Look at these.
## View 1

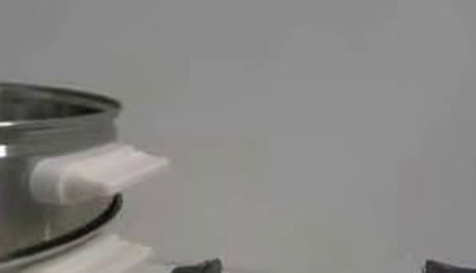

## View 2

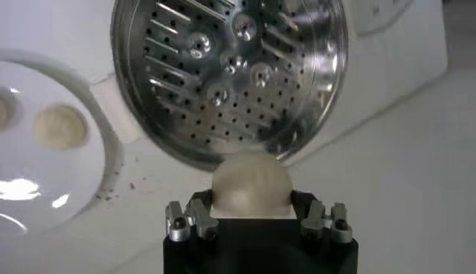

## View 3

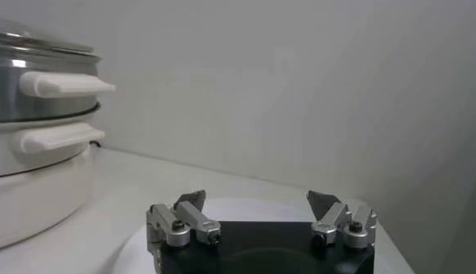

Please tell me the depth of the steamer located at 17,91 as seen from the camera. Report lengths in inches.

about 10.4 inches

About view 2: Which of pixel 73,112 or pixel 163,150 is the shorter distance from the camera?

pixel 163,150

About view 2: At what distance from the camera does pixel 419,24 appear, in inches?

about 22.7 inches

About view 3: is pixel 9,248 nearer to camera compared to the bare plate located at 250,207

yes

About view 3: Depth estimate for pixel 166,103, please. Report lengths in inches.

about 24.3 inches

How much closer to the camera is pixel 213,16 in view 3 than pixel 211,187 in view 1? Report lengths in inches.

3.3 inches

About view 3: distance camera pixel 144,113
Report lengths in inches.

about 24.9 inches

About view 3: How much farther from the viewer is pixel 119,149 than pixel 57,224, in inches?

about 11.8 inches

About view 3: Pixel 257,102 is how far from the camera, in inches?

about 23.1 inches

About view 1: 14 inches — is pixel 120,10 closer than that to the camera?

no

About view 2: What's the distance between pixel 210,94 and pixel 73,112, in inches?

about 10.8 inches

